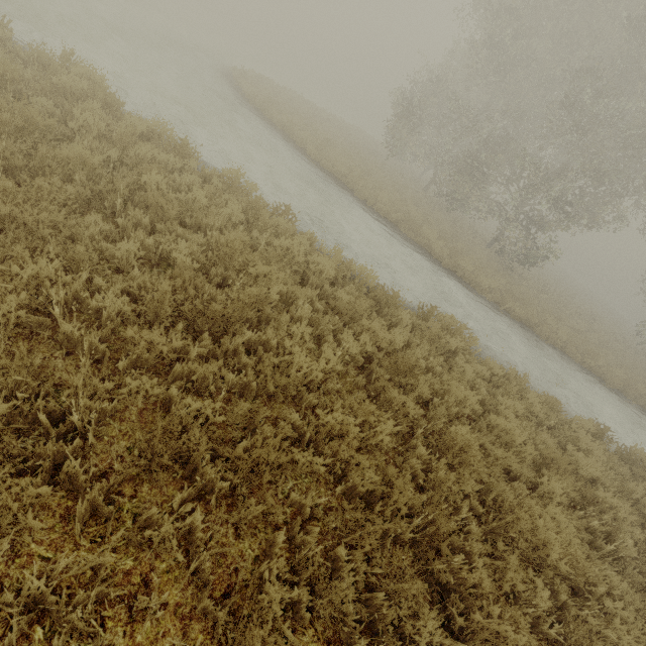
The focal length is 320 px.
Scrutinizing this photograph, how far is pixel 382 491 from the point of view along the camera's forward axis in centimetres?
364

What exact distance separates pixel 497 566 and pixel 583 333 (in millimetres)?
18566

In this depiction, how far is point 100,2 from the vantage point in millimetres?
16641

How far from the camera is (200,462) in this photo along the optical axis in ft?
9.53

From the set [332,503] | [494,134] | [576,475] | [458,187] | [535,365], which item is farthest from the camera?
[494,134]

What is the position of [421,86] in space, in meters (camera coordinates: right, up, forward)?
(7.00, 16.83, 22.97)

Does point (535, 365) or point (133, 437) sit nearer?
point (133, 437)

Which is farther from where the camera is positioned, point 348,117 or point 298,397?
point 348,117

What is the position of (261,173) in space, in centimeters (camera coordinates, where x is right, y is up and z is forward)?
(-204, 502, 1081)

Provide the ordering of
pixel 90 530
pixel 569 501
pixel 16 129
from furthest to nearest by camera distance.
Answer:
pixel 569 501 → pixel 16 129 → pixel 90 530

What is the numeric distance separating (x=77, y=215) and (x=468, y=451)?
20.9ft

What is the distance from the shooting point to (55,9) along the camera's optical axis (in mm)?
12008

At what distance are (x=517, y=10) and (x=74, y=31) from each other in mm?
19669

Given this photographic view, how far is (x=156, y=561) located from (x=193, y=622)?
50cm

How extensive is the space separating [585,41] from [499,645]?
81.2 ft

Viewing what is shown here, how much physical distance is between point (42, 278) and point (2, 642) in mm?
2870

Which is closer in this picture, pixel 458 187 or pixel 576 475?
pixel 576 475

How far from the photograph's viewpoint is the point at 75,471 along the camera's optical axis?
8.04ft

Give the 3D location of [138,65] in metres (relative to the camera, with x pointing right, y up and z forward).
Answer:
(-7.09, 9.92, 12.43)

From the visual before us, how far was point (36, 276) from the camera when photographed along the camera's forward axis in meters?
3.27

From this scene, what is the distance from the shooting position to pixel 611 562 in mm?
5484
